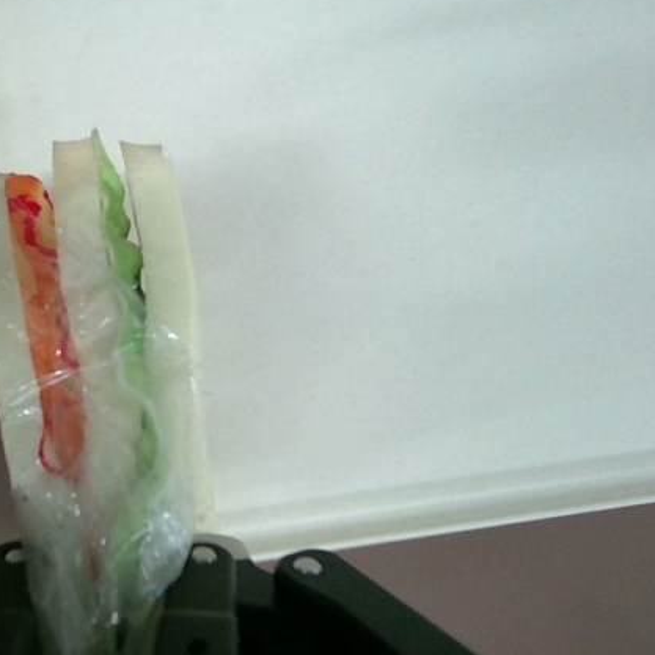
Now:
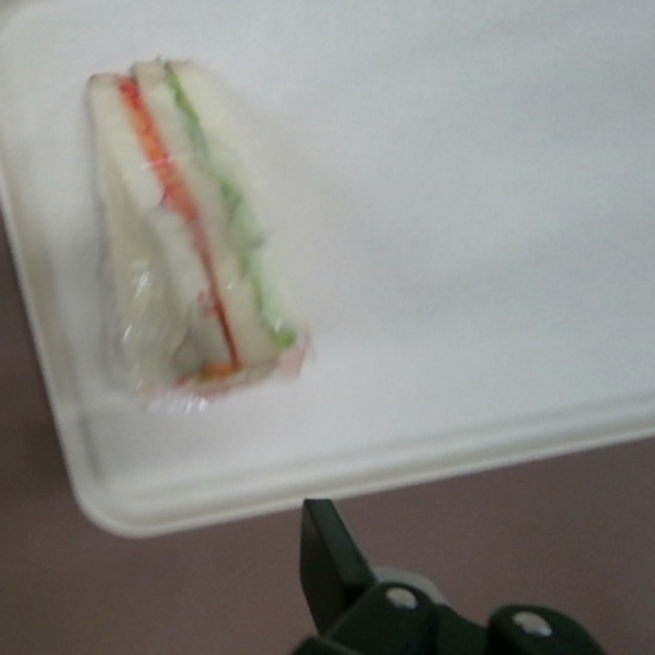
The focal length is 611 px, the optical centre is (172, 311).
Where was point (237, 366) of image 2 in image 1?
moved
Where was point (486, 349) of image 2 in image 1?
[538, 383]
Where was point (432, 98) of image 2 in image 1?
[506, 78]
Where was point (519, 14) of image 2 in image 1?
out of view
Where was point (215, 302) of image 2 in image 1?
moved
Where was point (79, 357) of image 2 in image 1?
hidden
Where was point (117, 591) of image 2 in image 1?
hidden
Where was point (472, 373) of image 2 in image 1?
[519, 410]
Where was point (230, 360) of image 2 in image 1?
moved
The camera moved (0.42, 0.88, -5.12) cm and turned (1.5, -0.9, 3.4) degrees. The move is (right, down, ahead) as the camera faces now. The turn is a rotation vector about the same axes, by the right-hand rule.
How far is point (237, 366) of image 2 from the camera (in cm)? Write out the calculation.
In image 1: it moved, so can't triangulate
Depth by eye ≈ 28.3 cm
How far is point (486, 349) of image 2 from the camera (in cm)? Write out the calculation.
In image 1: (538, 383)
Lens distortion: small
Corrected for the turn = (538, 383) rotated by (-1.5, 0.9, -3.4) degrees = (556, 378)
Parallax in x = 556 - 486 = 70 px
Pixels from centre = 556 - 172 = 384 px
Depth = (focal length * move right - pixels from centre * move ahead) / parallax = (611 * 0.42 - 384 * (-5.12)) / 70 = (256.62 - (-1966.08)) / 70 = 2222.7 / 70 = 31.8 cm
